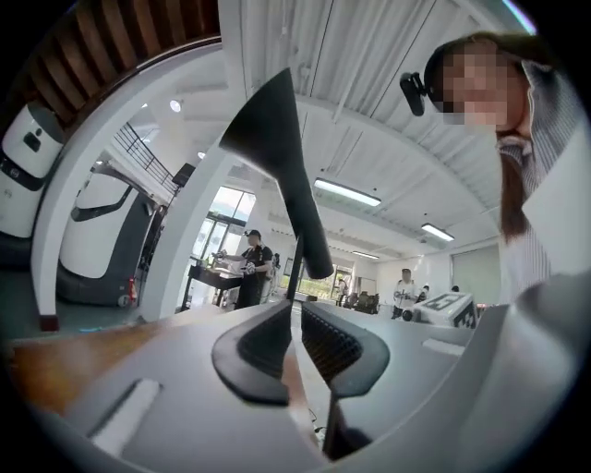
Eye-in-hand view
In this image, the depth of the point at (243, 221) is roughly 6.90 meters.
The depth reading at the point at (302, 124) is 1.58 meters.
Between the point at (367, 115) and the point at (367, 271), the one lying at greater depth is the point at (367, 271).
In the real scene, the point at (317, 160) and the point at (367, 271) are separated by 5.06 meters, point to point.
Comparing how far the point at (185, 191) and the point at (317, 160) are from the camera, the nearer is the point at (185, 191).
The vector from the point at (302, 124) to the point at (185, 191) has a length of 1.64 meters.
